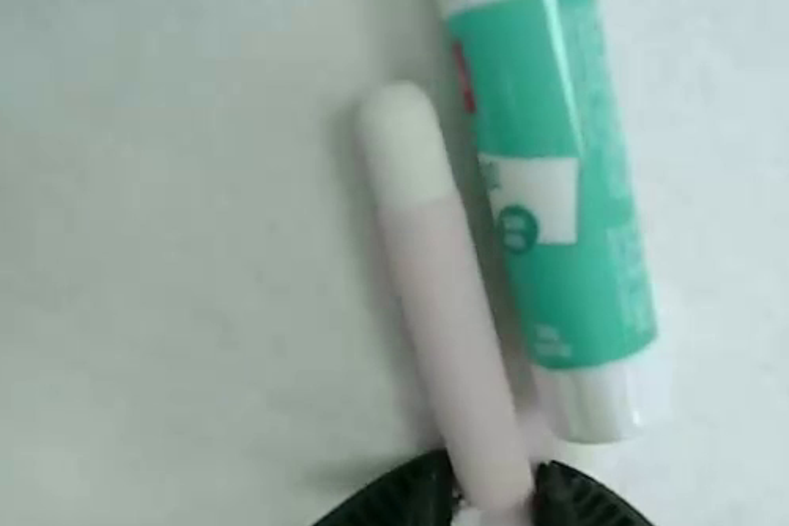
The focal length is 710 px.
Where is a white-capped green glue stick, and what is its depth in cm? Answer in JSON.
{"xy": [526, 37], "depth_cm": 10.5}
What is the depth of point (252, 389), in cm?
13.6
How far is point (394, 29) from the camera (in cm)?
12.0
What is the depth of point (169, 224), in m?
0.123
